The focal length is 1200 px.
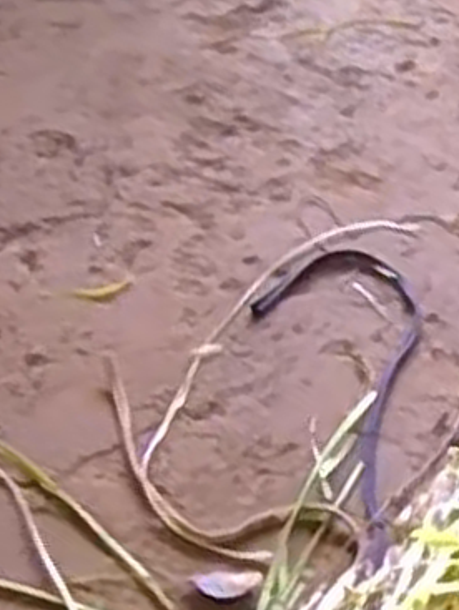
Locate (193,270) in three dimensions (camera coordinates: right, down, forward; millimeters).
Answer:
(-36, -37, 1253)

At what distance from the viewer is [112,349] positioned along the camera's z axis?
116.8 cm

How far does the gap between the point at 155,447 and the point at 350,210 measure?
0.39m

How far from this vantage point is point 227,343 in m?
1.17

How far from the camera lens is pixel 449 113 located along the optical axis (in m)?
1.42

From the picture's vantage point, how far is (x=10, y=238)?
1316 millimetres

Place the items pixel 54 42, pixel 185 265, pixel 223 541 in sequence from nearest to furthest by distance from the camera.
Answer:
pixel 223 541, pixel 185 265, pixel 54 42

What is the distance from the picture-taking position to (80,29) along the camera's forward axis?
64.78 inches

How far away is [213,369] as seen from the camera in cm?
114.7

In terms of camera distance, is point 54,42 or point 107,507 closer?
point 107,507

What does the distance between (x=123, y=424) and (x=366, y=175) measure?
44.6 cm

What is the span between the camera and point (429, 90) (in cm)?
145.8

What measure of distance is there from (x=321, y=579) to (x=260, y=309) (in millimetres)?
327

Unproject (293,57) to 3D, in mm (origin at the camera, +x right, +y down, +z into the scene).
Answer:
(83, -325, 1549)

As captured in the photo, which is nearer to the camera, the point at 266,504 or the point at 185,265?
the point at 266,504

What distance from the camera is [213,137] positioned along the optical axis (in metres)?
1.44

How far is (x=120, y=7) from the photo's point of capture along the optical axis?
1.68m

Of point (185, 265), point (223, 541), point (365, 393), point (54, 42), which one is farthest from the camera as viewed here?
point (54, 42)

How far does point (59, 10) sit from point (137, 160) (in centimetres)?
39.1

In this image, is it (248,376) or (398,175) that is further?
(398,175)

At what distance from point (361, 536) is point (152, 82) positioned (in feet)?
2.48

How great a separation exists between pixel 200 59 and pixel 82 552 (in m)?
0.78

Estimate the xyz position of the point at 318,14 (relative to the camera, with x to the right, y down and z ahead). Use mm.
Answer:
(122, -403, 1628)
